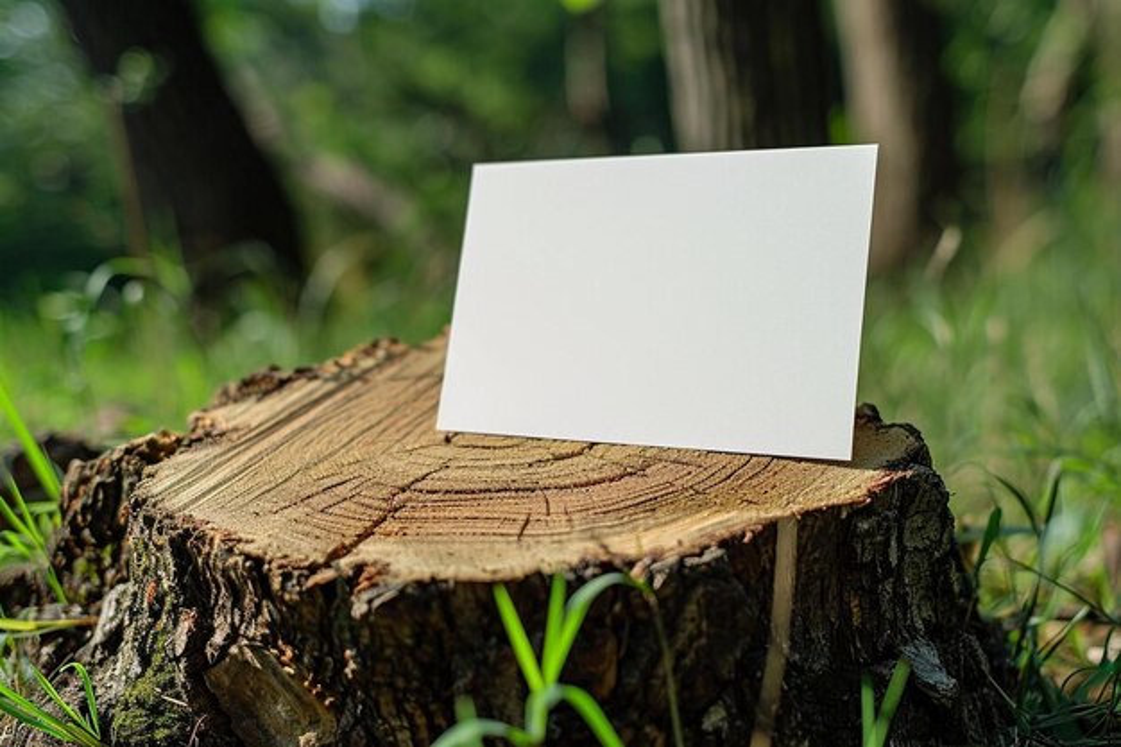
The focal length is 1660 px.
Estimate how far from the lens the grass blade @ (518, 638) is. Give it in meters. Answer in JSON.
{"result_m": 0.489}
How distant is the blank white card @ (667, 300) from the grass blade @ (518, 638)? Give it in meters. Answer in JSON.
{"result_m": 0.194}
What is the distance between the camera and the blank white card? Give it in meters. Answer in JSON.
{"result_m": 0.643}
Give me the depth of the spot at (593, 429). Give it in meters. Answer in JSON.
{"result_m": 0.643}
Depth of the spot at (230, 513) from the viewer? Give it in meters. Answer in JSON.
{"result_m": 0.589}
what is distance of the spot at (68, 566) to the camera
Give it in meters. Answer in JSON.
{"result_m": 0.674}
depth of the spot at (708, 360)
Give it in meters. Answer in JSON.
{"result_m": 0.630}
